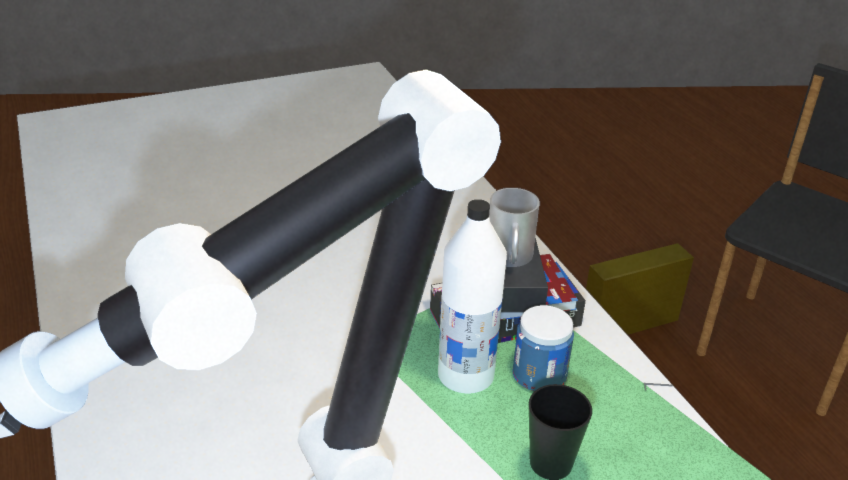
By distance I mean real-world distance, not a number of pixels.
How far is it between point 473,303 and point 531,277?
0.554 ft

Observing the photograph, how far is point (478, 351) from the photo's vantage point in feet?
4.214

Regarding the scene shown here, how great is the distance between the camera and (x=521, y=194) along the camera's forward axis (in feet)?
4.560

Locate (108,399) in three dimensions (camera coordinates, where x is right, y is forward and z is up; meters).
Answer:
(-0.467, 1.302, -0.236)

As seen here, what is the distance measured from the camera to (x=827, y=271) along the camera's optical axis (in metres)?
2.371

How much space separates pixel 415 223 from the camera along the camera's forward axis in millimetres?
895

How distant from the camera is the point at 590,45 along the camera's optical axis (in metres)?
4.201

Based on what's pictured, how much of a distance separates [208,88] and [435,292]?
3.314 feet

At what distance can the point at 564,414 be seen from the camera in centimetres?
121.3

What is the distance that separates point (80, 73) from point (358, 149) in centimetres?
365.5

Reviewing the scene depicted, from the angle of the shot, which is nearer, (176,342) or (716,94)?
(176,342)

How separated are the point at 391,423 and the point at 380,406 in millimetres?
273

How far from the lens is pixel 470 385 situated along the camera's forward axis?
132.2cm

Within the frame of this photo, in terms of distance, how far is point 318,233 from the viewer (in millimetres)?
785

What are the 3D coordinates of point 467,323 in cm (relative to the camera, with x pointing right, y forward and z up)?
(6.2, 125.2, -11.9)

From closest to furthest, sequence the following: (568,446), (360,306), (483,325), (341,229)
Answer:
(341,229) → (360,306) → (568,446) → (483,325)

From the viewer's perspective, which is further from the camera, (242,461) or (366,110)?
(366,110)
